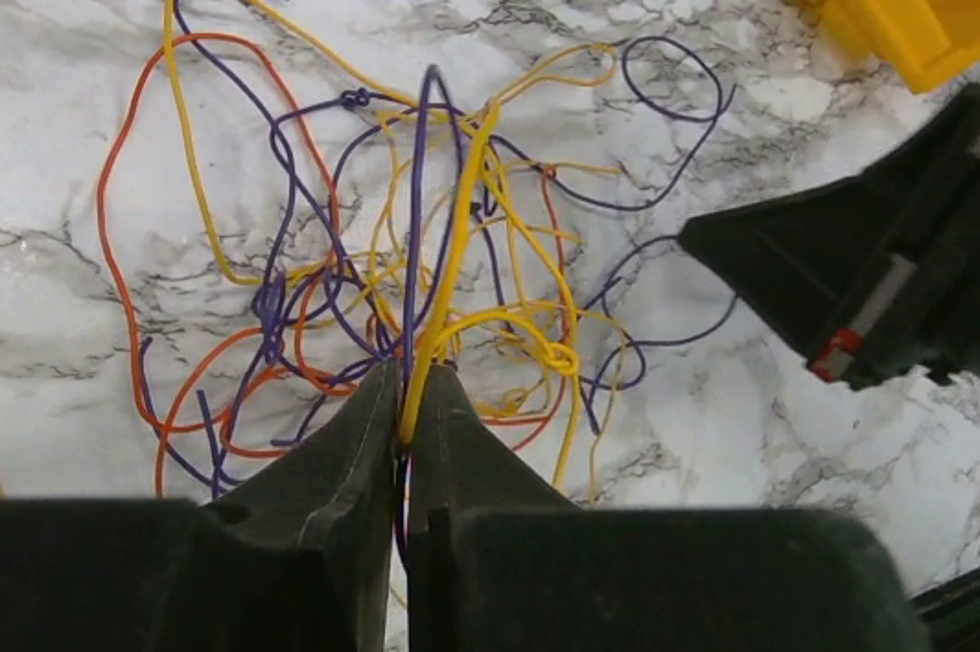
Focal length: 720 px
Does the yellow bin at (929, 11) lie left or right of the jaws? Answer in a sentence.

In this image, the yellow bin at (929, 11) sits on the gripper's right.

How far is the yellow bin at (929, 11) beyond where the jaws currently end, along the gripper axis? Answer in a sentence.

The forward offset of the yellow bin at (929, 11) from the gripper's fingertips along the gripper's pointing direction is 0.273 metres.

